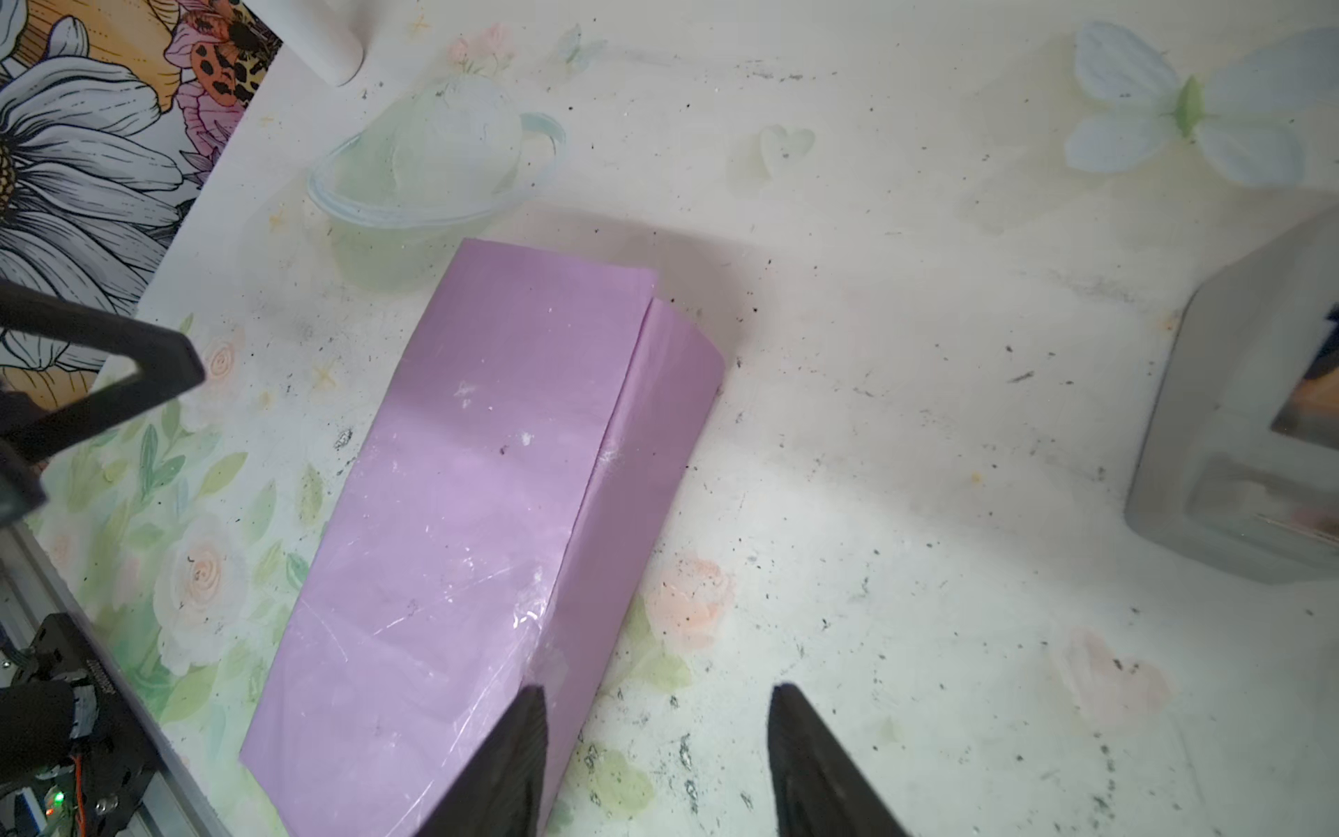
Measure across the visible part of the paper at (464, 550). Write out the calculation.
True size ~ 15.4 cm
Opposite edges: (339, 500), (624, 615)
Size in the image = sqrt((624 - 339)**2 + (615 - 500)**2) = 307 px
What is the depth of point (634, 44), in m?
0.346
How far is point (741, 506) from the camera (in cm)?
25.0
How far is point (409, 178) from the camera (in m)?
0.394
